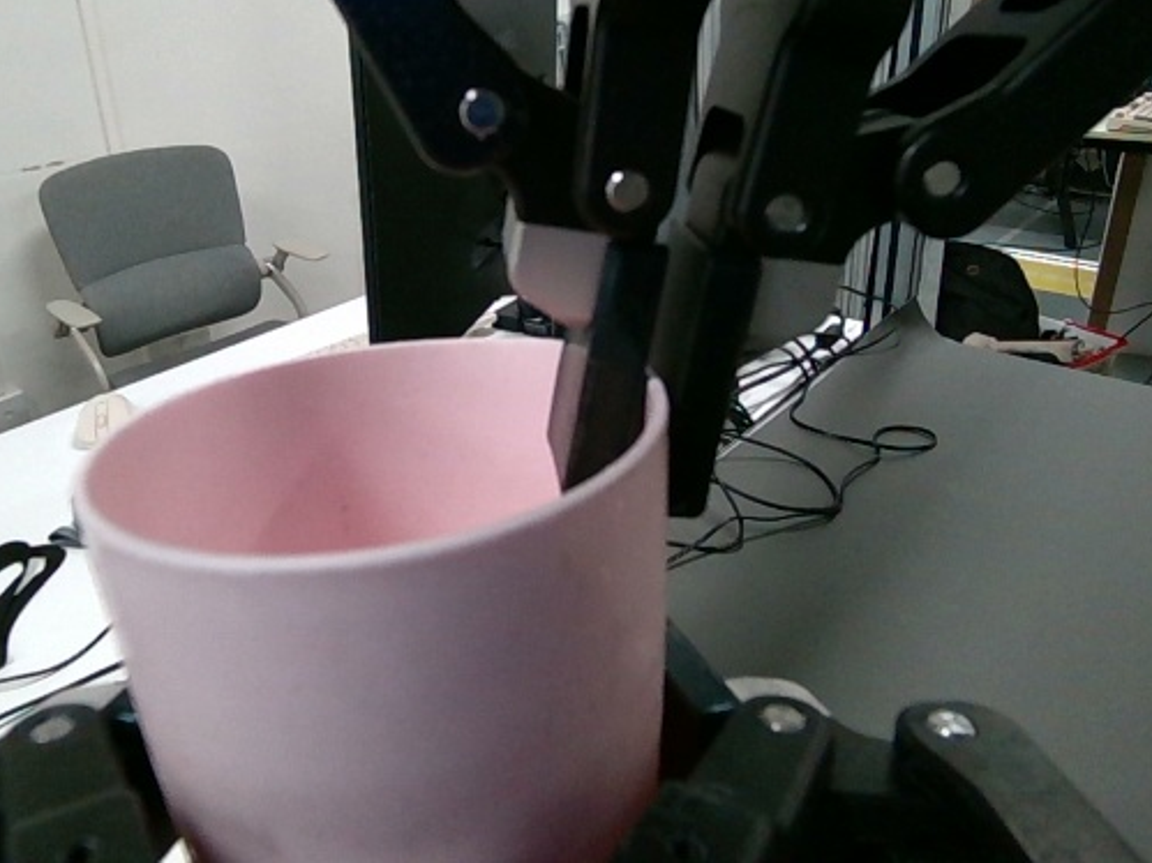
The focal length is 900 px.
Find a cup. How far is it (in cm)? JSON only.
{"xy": [393, 642], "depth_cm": 7.9}
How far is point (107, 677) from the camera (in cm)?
68.6
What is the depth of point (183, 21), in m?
2.222
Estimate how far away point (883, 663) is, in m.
0.640
